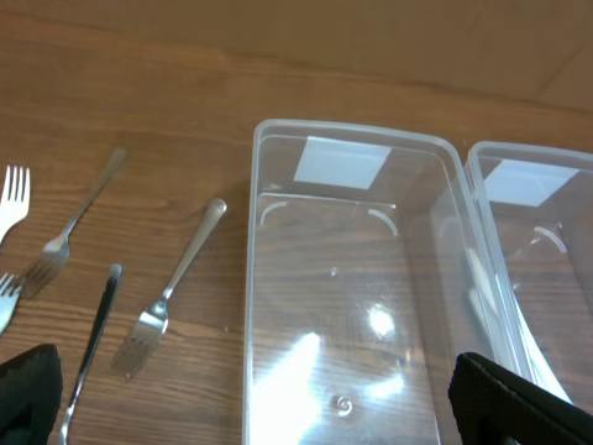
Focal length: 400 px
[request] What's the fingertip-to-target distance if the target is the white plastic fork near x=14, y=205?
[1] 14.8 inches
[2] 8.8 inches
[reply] [1] 14.8 inches
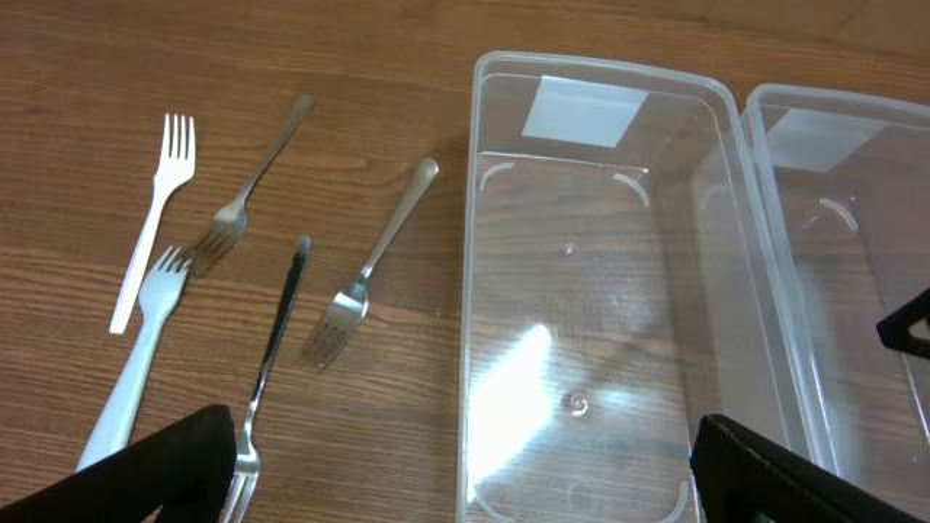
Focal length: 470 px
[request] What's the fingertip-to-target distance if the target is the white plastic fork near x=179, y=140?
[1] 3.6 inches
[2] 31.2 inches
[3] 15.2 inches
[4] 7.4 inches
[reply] [3] 15.2 inches
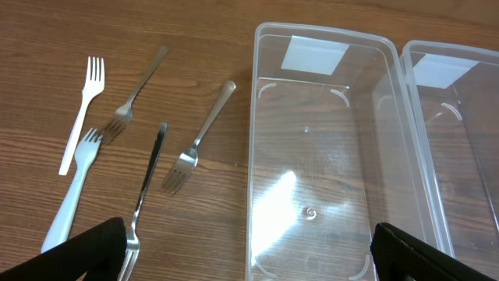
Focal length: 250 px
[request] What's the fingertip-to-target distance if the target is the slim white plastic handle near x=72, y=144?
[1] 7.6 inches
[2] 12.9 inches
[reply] [2] 12.9 inches
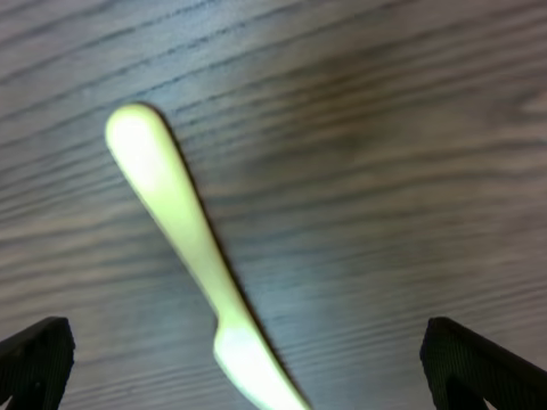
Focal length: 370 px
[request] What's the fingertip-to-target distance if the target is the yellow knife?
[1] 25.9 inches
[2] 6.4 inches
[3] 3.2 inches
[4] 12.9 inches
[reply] [3] 3.2 inches
